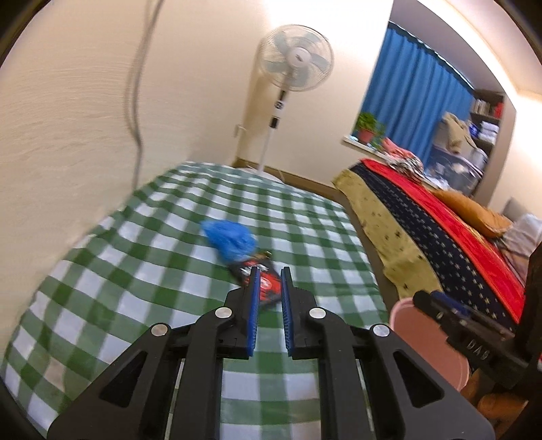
- Find the distance between point (326, 236) and the camera. Give it in cm.
- 41.7 centimeters.
- Estimate the distance between the camera and point (328, 197). Give it in cm.
- 161.1 centimeters.
- Which of point (205, 335) or point (167, 320) is the shorter distance from the camera?
- Point (205, 335).
- distance camera point (360, 146)
Give it in cm.
- 147.3 centimeters.
